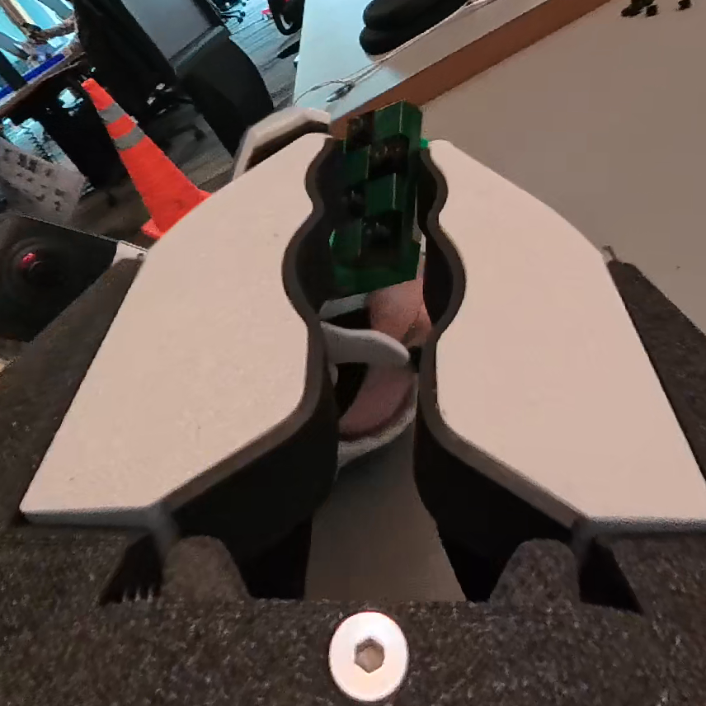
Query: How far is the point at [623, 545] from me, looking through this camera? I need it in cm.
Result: 7 centimetres.
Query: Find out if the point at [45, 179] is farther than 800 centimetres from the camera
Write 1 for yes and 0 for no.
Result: 0
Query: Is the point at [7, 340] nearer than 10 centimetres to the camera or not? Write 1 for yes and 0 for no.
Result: 0
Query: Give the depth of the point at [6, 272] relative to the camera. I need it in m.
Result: 0.24 metres.
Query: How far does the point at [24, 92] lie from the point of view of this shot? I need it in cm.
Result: 326 centimetres.
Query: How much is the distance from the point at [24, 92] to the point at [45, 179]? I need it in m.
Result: 0.50 metres.
